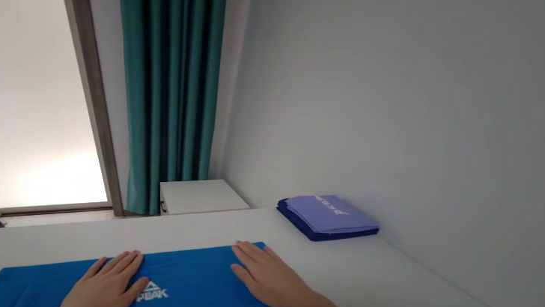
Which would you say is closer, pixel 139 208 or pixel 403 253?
pixel 403 253

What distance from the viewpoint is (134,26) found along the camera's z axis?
945 millimetres

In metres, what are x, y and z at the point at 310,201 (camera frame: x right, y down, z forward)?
(0.102, 0.176, 0.685)

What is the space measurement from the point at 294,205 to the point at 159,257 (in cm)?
40.0

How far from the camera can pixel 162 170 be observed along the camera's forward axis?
1.304 metres

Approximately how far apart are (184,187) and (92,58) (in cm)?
98.3

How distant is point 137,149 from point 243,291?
44.87 inches

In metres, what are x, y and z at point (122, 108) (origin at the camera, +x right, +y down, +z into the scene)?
(-0.740, -0.320, 1.104)

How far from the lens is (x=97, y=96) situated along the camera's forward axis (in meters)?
1.068

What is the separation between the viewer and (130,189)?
1298 mm

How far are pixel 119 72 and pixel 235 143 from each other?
759 mm

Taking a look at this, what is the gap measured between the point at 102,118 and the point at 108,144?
0.203 metres

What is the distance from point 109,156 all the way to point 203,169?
587 millimetres

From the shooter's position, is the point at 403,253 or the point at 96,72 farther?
the point at 96,72

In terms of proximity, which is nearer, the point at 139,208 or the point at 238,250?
the point at 238,250

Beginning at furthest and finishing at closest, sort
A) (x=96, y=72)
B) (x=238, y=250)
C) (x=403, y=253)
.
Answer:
(x=96, y=72)
(x=403, y=253)
(x=238, y=250)

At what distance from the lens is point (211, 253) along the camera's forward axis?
0.401m

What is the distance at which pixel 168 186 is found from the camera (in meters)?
1.363

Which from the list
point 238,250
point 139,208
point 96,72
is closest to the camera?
point 238,250

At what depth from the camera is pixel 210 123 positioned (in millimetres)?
1280

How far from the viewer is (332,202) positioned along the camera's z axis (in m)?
0.702

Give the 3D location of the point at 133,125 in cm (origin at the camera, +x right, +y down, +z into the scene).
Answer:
(-69.7, -20.8, 112.4)

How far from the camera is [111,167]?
50.08 inches
